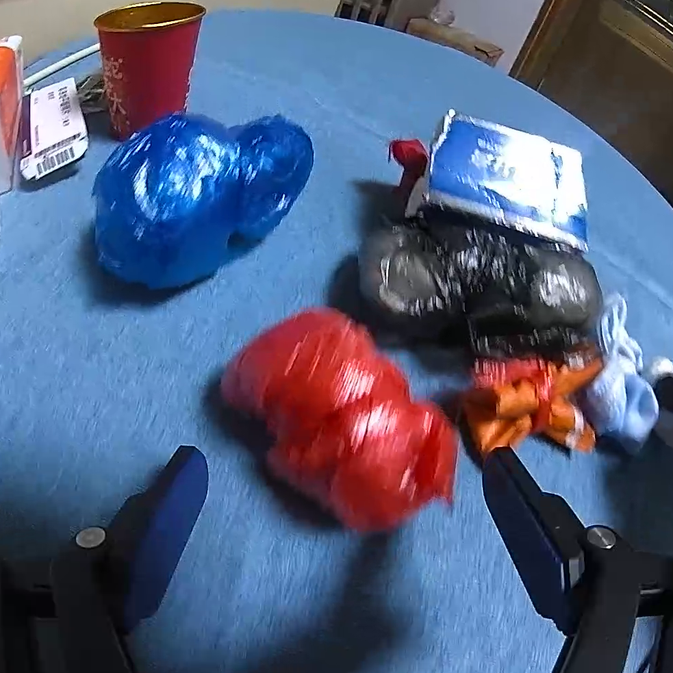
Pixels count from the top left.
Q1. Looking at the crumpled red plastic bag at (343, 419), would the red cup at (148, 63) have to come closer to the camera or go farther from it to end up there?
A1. closer

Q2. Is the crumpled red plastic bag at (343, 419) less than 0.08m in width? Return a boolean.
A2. True

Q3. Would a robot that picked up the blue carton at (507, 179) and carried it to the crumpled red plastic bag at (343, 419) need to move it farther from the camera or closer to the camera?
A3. closer

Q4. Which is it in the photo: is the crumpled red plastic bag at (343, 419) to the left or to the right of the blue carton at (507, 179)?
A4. left

